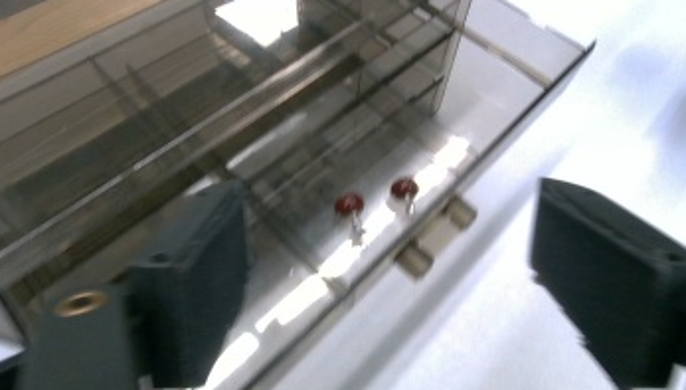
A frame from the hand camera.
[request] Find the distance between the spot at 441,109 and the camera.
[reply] Approx. 29.0 cm.
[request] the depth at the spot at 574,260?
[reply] Approx. 8.4 cm.
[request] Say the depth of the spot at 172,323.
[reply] Approx. 6.9 cm.
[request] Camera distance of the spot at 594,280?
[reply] Approx. 7.9 cm.
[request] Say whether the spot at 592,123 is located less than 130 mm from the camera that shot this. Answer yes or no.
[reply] No.
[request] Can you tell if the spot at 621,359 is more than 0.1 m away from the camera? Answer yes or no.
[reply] No.
